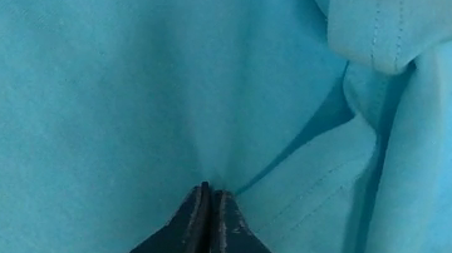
What distance along the pointing axis separates the jaws from the cloth @ x=86, y=29? Reply in plain English. Around 1.2 inches forward.
Which way should the end effector shift to line up with the cloth @ x=86, y=29, left or right? Reply in plain English. It's left for the cloth @ x=86, y=29.
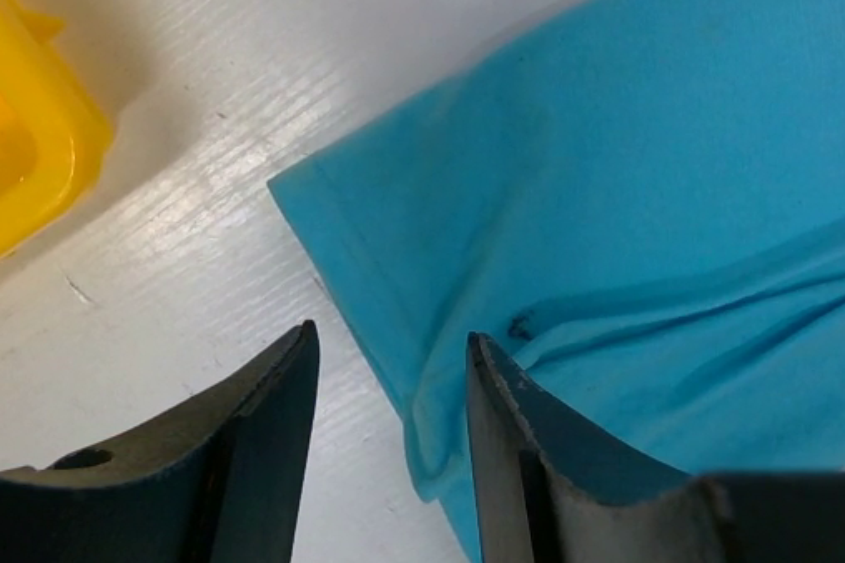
What distance along the pointing axis separates the jaws from the fabric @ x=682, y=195? Reply in plain English. Around 3.4 inches forward.
Which way should the end effector shift to line up with the fabric, left or right? Reply in plain English. It's right for the fabric.
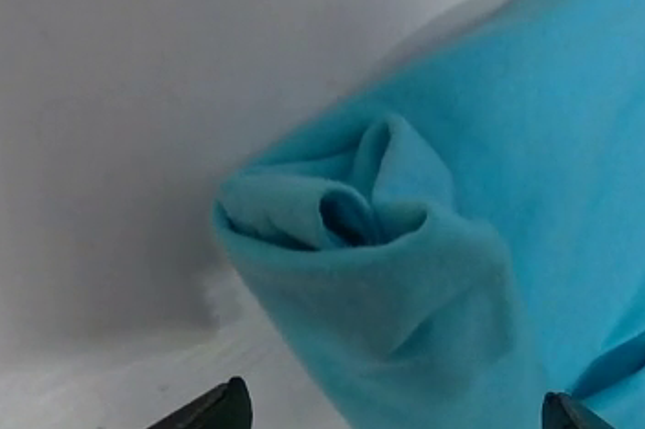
What distance along the pointing axis separates the jaws from the teal cloth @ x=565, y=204? Reply in plain English. Around 2.5 inches forward.
Which way should the end effector shift to line up with the teal cloth, left or right? Reply in plain English. It's right for the teal cloth.
